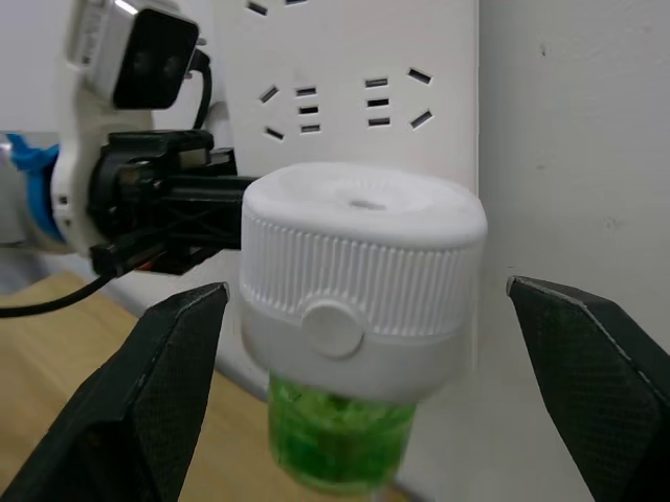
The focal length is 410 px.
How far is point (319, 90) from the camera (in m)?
0.153
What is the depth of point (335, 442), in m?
0.101
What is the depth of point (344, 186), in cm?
11.0
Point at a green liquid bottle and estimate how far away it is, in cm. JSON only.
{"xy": [335, 430], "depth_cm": 9.9}
